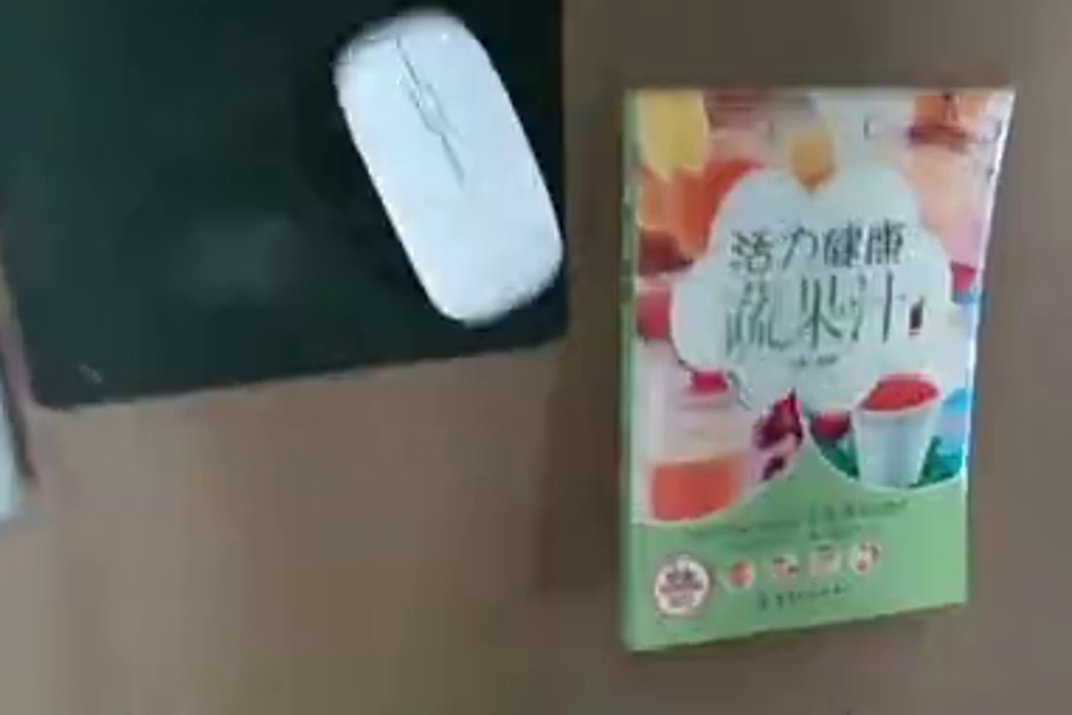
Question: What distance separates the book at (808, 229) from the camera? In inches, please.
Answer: 18.2in.

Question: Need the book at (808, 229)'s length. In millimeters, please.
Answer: 241mm.

